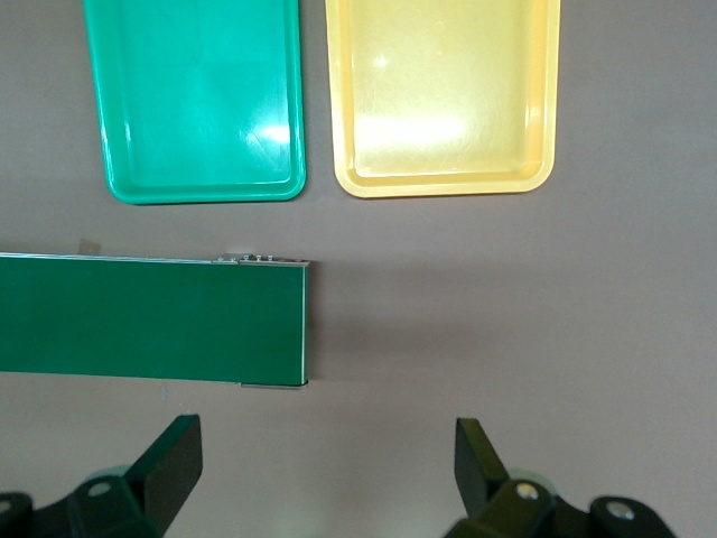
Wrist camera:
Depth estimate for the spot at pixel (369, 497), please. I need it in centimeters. 63.6
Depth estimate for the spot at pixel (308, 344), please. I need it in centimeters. 59.6
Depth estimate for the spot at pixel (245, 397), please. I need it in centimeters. 61.3
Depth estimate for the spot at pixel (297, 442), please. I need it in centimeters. 62.3
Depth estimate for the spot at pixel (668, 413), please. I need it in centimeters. 59.7
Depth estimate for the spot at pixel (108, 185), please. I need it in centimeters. 54.4
